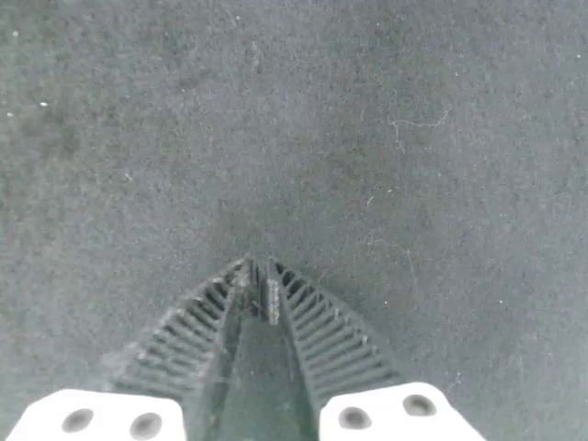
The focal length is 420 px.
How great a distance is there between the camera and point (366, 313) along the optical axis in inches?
5.79

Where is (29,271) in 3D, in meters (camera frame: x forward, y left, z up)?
(0.130, 0.080, -0.017)

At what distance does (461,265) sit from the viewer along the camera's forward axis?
0.502 feet

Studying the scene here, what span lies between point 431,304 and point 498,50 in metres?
0.094

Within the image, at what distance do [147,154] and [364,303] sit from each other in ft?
0.290

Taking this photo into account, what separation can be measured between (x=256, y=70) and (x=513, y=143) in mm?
96

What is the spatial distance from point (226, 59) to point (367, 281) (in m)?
0.089

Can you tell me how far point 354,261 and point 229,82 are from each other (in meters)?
0.073

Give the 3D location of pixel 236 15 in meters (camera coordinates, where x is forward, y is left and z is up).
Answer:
(0.132, 0.017, 0.064)

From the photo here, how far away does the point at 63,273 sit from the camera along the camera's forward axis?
5.18 inches

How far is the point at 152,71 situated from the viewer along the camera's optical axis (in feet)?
0.425

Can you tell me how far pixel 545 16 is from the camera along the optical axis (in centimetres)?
15.1

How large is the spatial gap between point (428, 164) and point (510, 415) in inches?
4.02

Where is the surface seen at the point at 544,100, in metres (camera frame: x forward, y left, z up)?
(0.153, -0.094, 0.042)

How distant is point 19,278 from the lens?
0.424ft

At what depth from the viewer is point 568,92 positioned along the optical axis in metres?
0.155

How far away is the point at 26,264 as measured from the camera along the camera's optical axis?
0.423 ft

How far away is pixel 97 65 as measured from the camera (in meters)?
0.127
